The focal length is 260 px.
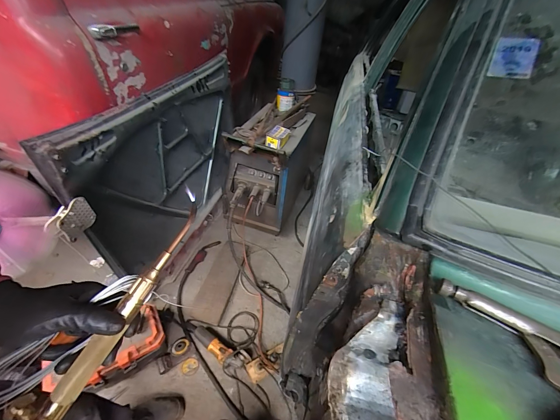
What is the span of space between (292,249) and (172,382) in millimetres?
895

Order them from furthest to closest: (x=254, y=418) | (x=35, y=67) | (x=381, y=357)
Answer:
(x=254, y=418), (x=35, y=67), (x=381, y=357)

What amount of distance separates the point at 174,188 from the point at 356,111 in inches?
40.59

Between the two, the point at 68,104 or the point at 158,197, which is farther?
the point at 158,197

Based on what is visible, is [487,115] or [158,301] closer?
[487,115]

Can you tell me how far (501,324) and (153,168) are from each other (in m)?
1.28

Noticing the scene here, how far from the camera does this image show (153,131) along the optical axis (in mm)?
1180

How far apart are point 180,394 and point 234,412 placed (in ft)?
0.78

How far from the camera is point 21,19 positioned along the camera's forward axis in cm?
72.1

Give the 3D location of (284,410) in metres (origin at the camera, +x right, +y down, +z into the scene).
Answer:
(0.019, 0.810, 1.061)

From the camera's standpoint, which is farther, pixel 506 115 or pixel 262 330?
pixel 262 330

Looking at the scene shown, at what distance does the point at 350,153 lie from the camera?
58.1 centimetres

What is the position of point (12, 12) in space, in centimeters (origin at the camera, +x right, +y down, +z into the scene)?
(-72.3, -53.2, 70.8)

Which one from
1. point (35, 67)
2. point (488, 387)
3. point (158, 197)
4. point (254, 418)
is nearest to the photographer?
point (488, 387)

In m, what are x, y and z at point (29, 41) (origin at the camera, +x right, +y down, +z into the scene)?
(-0.708, -0.478, 0.743)

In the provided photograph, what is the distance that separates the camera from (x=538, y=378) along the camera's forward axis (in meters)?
0.22

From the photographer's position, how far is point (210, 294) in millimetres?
1389

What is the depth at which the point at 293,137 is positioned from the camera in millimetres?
1416

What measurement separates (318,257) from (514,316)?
242 millimetres

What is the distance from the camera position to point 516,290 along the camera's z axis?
26.7 centimetres

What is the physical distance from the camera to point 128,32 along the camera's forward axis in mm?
912

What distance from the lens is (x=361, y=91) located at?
3.125 feet

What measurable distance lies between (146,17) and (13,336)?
45.72 inches
